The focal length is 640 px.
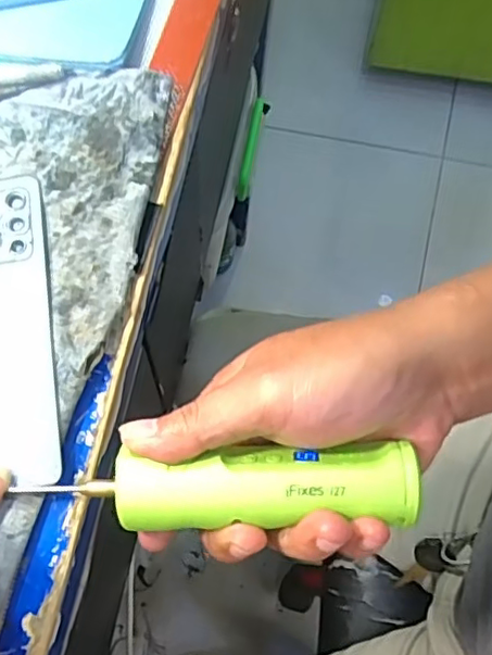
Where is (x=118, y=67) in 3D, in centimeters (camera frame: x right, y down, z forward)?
(-6.7, -13.1, 34.0)

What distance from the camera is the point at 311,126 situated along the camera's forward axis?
1324 mm

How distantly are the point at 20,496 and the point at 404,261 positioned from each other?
4.150ft

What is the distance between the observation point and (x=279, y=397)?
24.2 centimetres

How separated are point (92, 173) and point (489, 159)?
1168mm

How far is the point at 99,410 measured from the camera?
0.29 m

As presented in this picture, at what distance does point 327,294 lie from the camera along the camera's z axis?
145.3 centimetres

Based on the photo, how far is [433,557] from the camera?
49.8cm

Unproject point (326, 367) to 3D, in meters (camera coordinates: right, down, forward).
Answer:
(0.028, 0.016, 0.243)

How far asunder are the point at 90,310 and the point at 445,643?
14.50 inches

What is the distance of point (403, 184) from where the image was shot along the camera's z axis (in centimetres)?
136.8

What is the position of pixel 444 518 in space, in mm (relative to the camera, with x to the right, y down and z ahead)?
(148, 147, 494)

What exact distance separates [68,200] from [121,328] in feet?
0.23

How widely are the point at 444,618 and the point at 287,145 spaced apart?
1020 millimetres

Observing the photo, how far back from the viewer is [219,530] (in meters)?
0.26

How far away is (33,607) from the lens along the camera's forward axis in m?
0.26

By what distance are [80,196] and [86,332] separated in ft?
0.24

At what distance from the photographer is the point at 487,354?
0.879 feet
